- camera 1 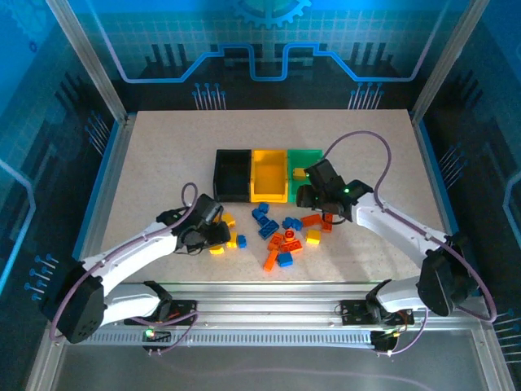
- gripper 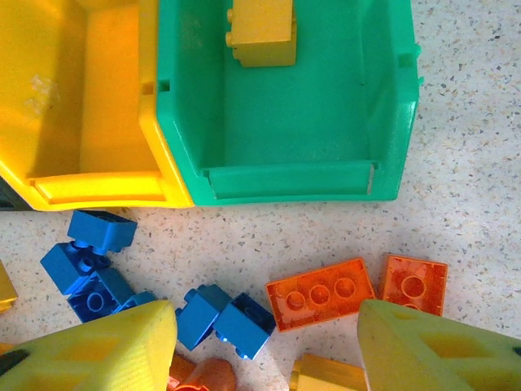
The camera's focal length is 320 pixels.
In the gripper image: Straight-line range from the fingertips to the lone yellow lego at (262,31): 17.4 centimetres.
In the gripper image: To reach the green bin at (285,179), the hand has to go right.
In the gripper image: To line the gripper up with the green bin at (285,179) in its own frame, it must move 0.2 centimetres up.
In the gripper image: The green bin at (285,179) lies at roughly 18.0 centimetres from the camera.
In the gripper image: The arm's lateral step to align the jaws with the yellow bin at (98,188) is 10.8 centimetres to the left.
